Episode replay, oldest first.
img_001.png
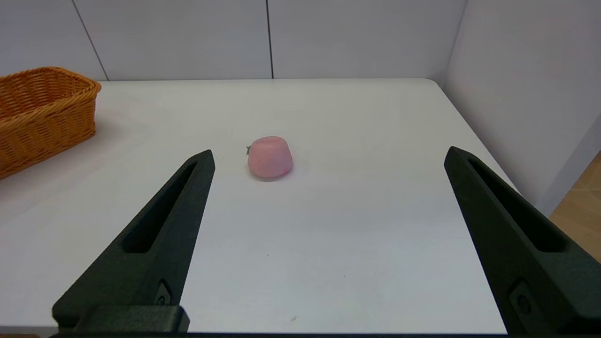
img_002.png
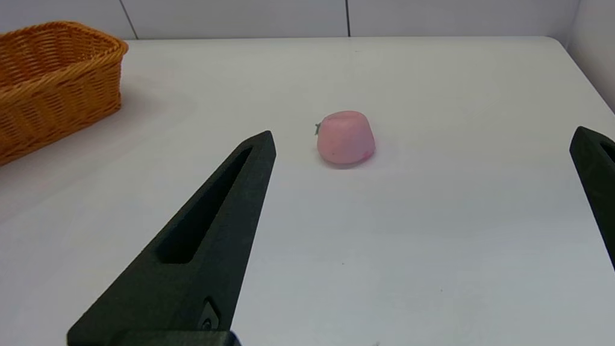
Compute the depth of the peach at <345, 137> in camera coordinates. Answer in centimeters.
42.6 cm
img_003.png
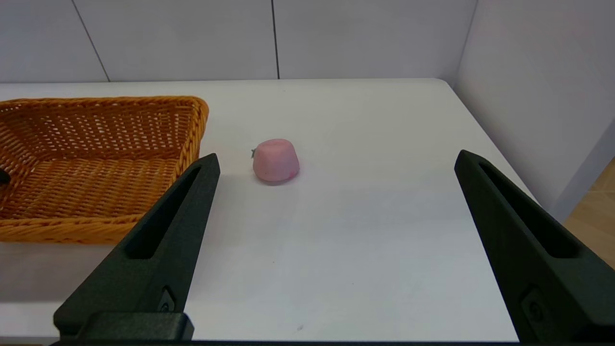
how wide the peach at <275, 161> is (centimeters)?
6.4 cm
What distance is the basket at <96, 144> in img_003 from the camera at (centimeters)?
47.0 cm
